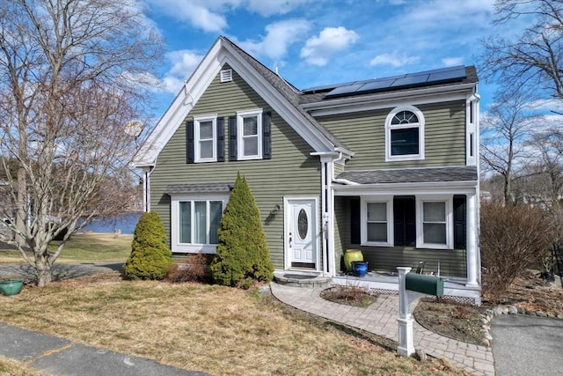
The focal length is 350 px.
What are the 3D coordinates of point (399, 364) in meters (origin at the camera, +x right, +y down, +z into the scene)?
(1.82, 2.70, 5.39)

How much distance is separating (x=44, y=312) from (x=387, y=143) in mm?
10478

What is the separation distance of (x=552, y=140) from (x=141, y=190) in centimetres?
2505

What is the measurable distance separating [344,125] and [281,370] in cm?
897

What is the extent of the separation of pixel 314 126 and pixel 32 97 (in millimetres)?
8198

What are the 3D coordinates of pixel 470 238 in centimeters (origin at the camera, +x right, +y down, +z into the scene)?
(502, 133, 934)

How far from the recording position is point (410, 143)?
37.7 ft

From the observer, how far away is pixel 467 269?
953 centimetres

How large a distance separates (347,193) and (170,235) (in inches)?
258

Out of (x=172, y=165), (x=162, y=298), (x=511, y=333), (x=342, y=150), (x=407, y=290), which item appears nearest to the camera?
(x=407, y=290)

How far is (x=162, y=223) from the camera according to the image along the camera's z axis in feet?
40.7

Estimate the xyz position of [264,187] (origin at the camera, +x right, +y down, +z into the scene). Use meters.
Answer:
(-0.57, -0.03, 11.70)

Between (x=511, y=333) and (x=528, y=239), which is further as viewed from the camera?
(x=528, y=239)

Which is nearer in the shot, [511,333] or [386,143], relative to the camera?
[511,333]

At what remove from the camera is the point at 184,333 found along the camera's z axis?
6582 mm

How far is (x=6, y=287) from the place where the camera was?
9188 millimetres

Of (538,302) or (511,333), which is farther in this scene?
(538,302)

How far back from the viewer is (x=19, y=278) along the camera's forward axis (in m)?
11.8

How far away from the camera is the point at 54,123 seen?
9.79 metres

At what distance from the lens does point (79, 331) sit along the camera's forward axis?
6527 millimetres

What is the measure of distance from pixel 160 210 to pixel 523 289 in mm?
12503

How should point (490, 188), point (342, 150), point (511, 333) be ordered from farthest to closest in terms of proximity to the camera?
point (490, 188) → point (342, 150) → point (511, 333)

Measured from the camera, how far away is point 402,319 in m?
5.72
